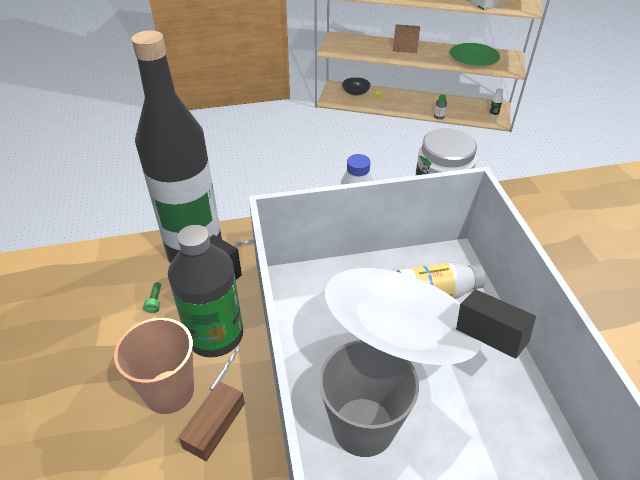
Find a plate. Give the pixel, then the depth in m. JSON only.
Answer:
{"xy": [400, 315], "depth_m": 0.585}

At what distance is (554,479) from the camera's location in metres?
0.536

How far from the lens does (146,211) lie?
6.529ft

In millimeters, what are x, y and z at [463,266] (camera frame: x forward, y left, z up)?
(677, -175, -32)

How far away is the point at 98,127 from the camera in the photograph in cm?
236.8

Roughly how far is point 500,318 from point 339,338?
196 mm

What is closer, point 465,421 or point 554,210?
point 465,421

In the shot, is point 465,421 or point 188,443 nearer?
point 188,443

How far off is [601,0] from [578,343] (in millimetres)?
3511

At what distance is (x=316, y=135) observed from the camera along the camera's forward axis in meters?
2.330

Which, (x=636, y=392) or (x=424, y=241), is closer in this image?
(x=636, y=392)

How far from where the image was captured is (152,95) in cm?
57.1

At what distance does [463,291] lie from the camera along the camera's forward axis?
669 mm

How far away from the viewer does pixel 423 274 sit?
66.3cm

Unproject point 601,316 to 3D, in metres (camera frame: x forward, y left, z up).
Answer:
(0.678, -0.344, -0.094)

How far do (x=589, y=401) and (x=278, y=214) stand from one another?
38.6 cm

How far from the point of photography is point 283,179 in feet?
6.959

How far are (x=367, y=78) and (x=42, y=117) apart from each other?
1.481 meters
